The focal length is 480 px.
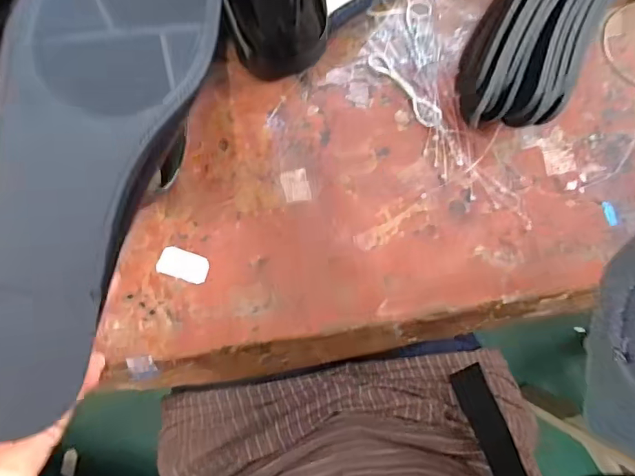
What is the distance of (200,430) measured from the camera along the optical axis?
455 millimetres

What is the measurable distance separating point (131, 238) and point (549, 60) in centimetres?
35.2

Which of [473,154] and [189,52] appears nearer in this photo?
[189,52]

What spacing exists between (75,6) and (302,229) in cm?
25.2

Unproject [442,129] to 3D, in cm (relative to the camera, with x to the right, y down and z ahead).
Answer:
(10.5, -9.4, 41.0)

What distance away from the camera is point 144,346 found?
382 mm

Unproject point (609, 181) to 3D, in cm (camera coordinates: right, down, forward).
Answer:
(25.2, -5.1, 43.4)

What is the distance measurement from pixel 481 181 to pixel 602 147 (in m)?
0.114

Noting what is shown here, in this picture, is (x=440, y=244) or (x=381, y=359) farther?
(x=381, y=359)

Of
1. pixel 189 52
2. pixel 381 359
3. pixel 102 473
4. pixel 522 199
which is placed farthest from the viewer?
pixel 102 473

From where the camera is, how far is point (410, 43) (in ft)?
1.356

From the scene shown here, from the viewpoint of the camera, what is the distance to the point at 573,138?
42.9 cm

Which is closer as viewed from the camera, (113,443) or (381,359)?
(381,359)

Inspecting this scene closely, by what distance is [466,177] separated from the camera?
0.416 meters

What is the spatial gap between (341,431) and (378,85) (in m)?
0.297

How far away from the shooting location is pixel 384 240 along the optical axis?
40.4 cm

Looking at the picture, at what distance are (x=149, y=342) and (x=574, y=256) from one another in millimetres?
358

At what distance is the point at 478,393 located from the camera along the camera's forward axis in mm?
460

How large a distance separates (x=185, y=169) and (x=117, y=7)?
210mm

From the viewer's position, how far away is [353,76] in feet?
1.333

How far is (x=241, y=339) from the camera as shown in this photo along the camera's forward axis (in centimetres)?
39.2

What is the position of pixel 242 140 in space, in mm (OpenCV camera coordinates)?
(-65, -83, 394)

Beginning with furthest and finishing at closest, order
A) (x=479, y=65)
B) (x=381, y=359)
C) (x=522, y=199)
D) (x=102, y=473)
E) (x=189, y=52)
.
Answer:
(x=102, y=473)
(x=381, y=359)
(x=522, y=199)
(x=479, y=65)
(x=189, y=52)
